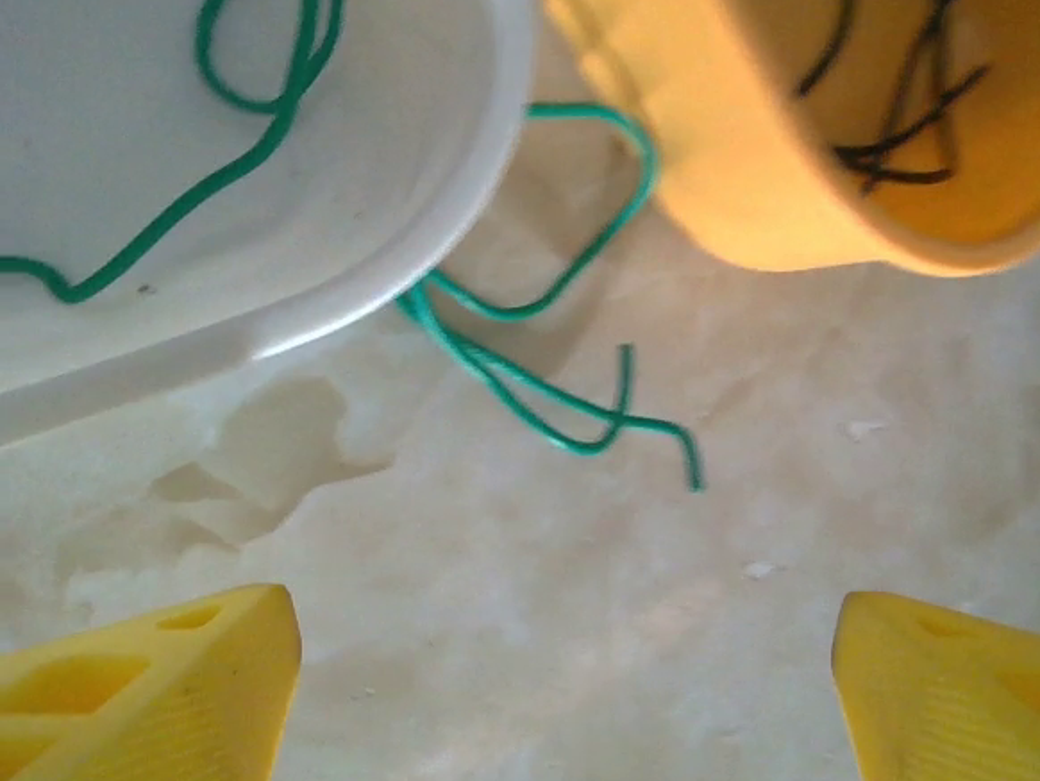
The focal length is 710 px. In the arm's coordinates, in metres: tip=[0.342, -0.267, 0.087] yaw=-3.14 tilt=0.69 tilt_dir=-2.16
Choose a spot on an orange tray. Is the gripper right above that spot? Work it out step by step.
Orange tray: at (751, 167)
Where the gripper would land: (435, 549)
Gap right in the image ≈ 0.045 m
Gap up in the image ≈ 0.076 m
Image right, in the arm's axes = (cos(yaw), sin(yaw)) = (cos(-3.14), sin(-3.14)) = (-1.000, -0.002)
Image up, in the arm's axes = (-sin(yaw), cos(yaw)) = (0.002, -1.000)
Move = gap right · image right + gap up · image up = 0.045 · (-1.000, -0.002) + 0.076 · (0.002, -1.000) = (-0.045, -0.076) m
Goal = tip + move = (0.342, -0.267) + (-0.045, -0.076) = (0.297, -0.343) m
Length of the move = √((-0.045)² + (-0.076)²) = 0.088 m
Lined up (within 0.02 m)? 0.088 ≥ 0.02, so no
